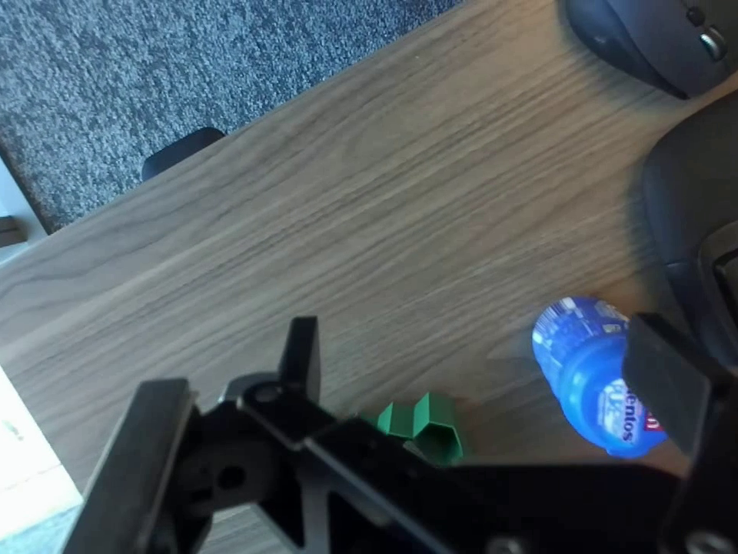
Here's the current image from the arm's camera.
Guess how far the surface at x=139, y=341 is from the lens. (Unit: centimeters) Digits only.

39.2

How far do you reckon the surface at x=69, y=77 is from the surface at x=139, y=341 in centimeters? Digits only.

94.0

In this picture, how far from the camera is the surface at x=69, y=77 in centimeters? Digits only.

110.8

